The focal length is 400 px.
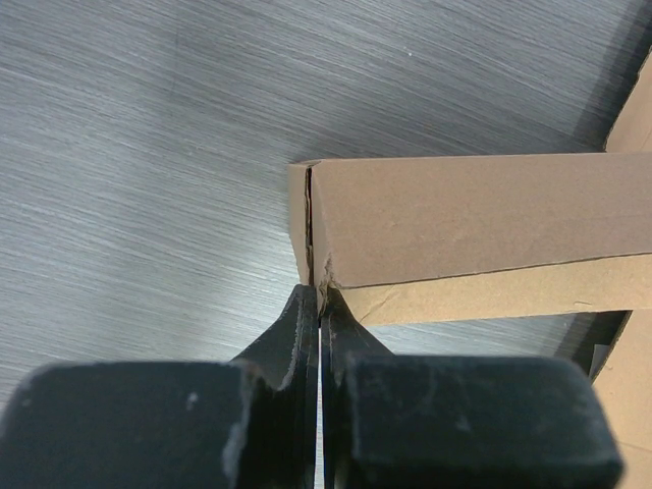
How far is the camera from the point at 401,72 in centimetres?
31.2

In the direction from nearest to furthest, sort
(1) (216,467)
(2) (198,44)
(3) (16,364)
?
(1) (216,467), (2) (198,44), (3) (16,364)

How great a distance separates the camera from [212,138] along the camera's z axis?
11.95 inches

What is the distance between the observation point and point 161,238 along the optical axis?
31.4 centimetres

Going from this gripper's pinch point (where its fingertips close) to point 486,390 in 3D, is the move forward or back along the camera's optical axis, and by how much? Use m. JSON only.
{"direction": "back", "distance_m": 0.117}

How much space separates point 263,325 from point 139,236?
0.403 ft

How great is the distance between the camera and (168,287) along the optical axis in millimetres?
323

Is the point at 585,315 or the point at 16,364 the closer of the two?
the point at 16,364

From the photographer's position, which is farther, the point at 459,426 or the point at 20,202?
the point at 20,202

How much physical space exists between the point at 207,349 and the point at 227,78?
219 mm

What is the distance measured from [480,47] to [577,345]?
0.29 meters

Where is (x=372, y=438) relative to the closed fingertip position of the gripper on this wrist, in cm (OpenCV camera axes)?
(0.7, -0.3, -11.8)

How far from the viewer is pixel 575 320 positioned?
1.261ft

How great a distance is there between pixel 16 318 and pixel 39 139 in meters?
0.14

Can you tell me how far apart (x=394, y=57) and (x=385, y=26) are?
23 millimetres

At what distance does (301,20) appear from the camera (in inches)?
11.60

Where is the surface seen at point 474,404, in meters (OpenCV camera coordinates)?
(0.012, 0.013, 0.032)

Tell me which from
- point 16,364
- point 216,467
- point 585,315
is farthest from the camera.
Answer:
point 585,315

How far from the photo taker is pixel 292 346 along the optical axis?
88mm

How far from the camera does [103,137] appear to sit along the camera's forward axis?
0.29m

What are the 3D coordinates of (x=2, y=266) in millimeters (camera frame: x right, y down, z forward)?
(-248, 15, 302)

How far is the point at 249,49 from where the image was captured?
0.29 meters

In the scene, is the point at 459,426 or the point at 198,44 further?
the point at 198,44

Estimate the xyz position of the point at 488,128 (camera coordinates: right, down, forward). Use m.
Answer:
(0.135, -0.098, 0.332)

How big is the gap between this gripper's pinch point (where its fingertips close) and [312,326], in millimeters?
47

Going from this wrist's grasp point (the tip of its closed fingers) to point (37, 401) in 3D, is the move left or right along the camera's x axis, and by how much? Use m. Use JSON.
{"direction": "left", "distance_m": 0.020}

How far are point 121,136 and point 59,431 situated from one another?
311 millimetres
